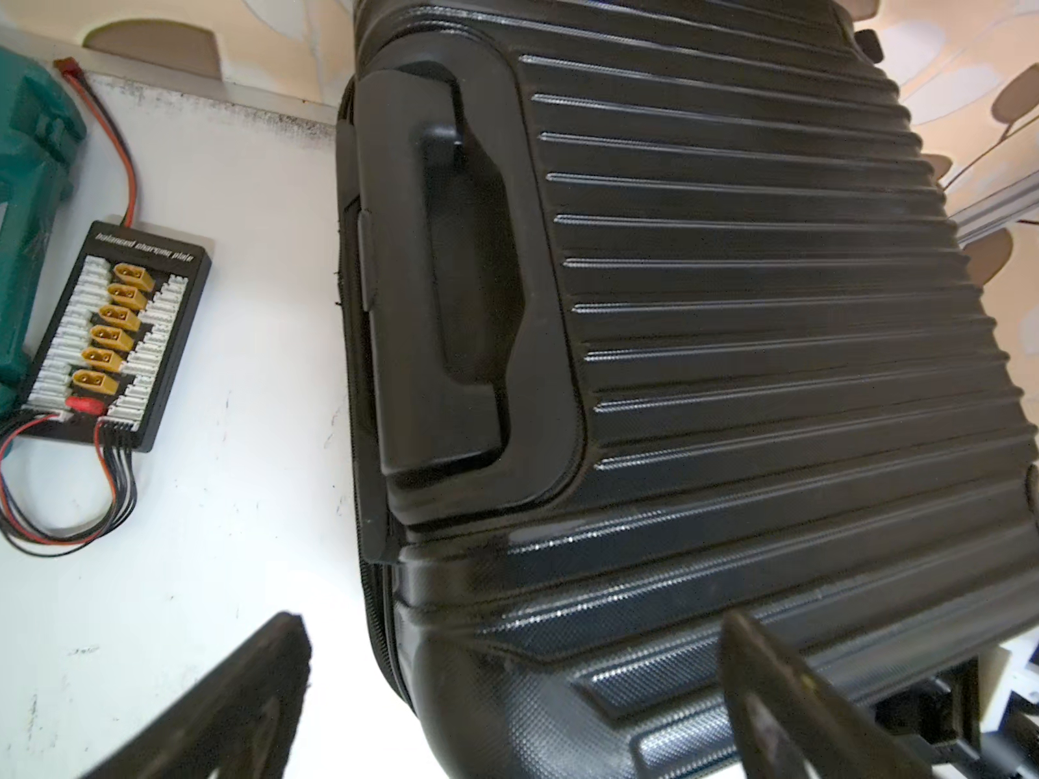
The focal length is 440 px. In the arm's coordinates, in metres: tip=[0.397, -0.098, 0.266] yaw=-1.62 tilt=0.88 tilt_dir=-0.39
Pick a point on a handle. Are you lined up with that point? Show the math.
Handle: pixel (439, 426)
Where the gripper would land if it went straight down: (460, 610)
Offset right in the image ≈ -0.010 m
Offset up in the image ≈ 0.055 m
Image right, in the arm's axes = (cos(yaw), sin(yaw)) = (cos(-1.62), sin(-1.62)) = (-0.049, -0.999)
Image up, in the arm's axes = (-sin(yaw), cos(yaw)) = (0.999, -0.049)
Move = offset right × image right + offset up × image up = -0.010 × (-0.049, -0.999) + 0.055 × (0.999, -0.049) = (0.055, 0.007) m
Target = tip + move = (0.397, -0.098) + (0.055, 0.007) = (0.452, -0.091) m
Length of the move = √(0.055² + 0.007²) = 0.055 m
Lined up (within 0.02 m)? 0.055 ≥ 0.02, so no
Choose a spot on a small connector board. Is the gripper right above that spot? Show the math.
Small connector board: pixel (115, 339)
Where the gripper would land if it went straight down: (460, 610)
Offset right in the image ≈ -0.185 m
Offset up in the image ≈ 0.138 m
Image right, in the arm's axes = (cos(yaw), sin(yaw)) = (cos(-1.62), sin(-1.62)) = (-0.049, -0.999)
Image up, in the arm's axes = (-sin(yaw), cos(yaw)) = (0.999, -0.049)
Move = offset right × image right + offset up × image up = -0.185 × (-0.049, -0.999) + 0.138 × (0.999, -0.049) = (0.147, 0.178) m
Target = tip + move = (0.397, -0.098) + (0.147, 0.178) = (0.544, 0.080) m
Length of the move = √(0.147² + 0.178²) = 0.231 m
Lined up (within 0.02 m)? 0.231 ≥ 0.02, so no
